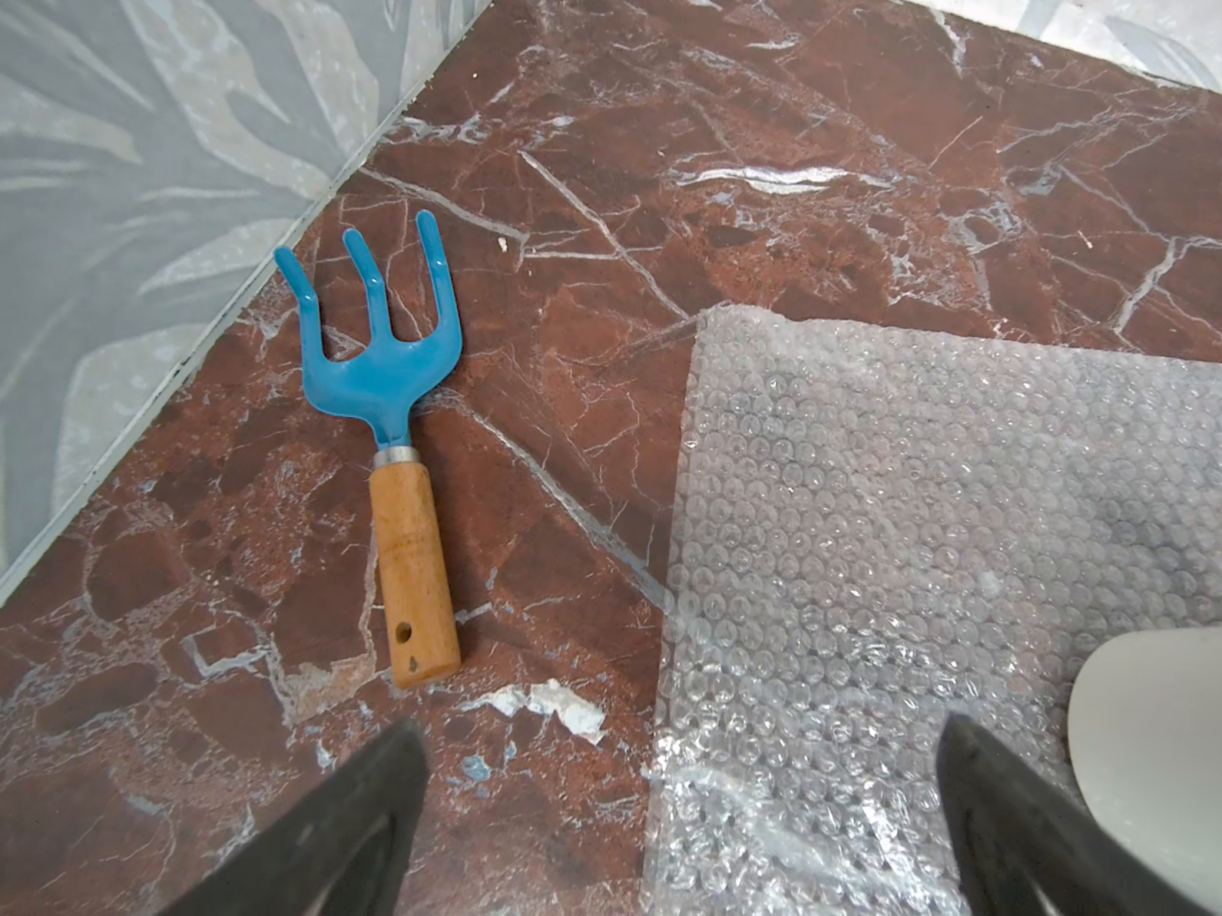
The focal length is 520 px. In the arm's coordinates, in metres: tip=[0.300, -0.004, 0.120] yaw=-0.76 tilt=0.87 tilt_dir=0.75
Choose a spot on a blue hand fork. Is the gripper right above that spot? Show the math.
Blue hand fork: pixel (402, 488)
Where the gripper would land: (657, 716)
Gap right in the picture: about -0.103 m
Gap up in the picture: about 0.078 m
Picture right, in the arm's axes = (cos(yaw), sin(yaw)) = (cos(-0.76), sin(-0.76)) = (0.725, -0.689)
Picture up, in the arm's axes = (-sin(yaw), cos(yaw)) = (0.689, 0.725)
Move = gap right * picture right + gap up * picture up = -0.103 * (0.725, -0.689) + 0.078 * (0.689, 0.725) = (-0.021, 0.128) m
New position = tip + move = (0.300, -0.004) + (-0.021, 0.128) = (0.279, 0.124) m
Distance to move = sqrt((-0.021)^2 + 0.128^2) = 0.130 m
Lined up (within 0.02 m)? 0.130 >= 0.02, so no
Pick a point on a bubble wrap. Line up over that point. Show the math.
Bubble wrap: pixel (981, 514)
Where the gripper would land: (657, 716)
Gap right in the picture: about 0.143 m
Gap up in the picture: about 0.076 m
Picture right, in the arm's axes = (cos(yaw), sin(yaw)) = (cos(-0.76), sin(-0.76)) = (0.725, -0.689)
Picture up, in the arm's axes = (-sin(yaw), cos(yaw)) = (0.689, 0.725)
Move = gap right * picture right + gap up * picture up = 0.143 * (0.725, -0.689) + 0.076 * (0.689, 0.725) = (0.156, -0.043) m
New position = tip + move = (0.300, -0.004) + (0.156, -0.043) = (0.456, -0.047) m
Distance to move = sqrt(0.156^2 + (-0.043)^2) = 0.162 m
Lined up already (within 0.02 m)? 0.162 >= 0.02, so no
